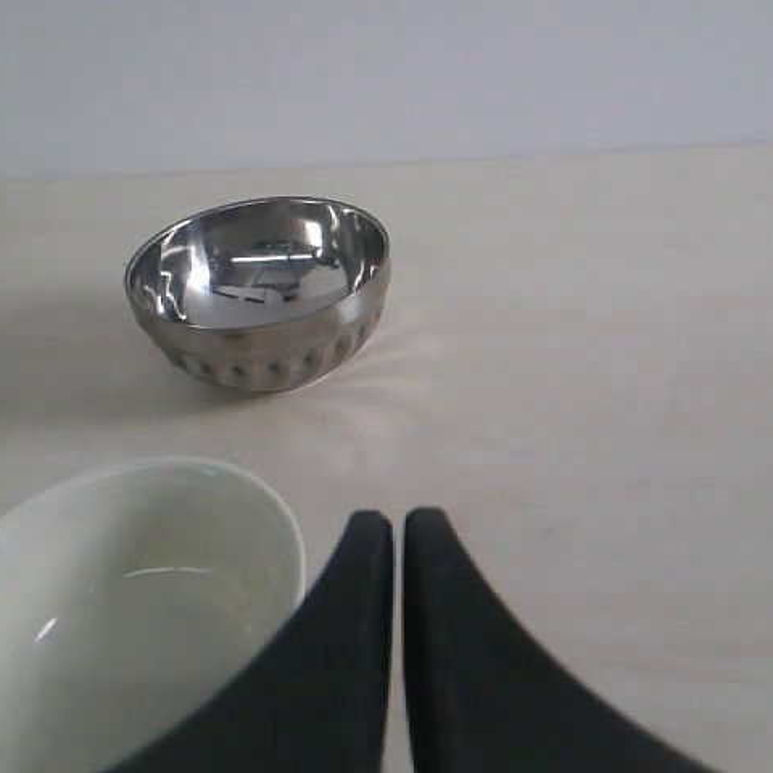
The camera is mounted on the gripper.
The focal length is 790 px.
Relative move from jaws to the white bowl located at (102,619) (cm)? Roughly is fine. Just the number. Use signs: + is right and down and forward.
(-11, 13, 15)

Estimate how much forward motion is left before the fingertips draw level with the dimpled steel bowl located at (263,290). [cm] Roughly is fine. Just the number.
33

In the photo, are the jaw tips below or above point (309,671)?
above

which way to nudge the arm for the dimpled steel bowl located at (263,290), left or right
left

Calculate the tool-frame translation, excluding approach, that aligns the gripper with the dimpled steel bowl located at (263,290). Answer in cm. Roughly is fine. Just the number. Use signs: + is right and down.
(-7, 5)

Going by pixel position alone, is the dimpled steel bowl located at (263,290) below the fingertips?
no

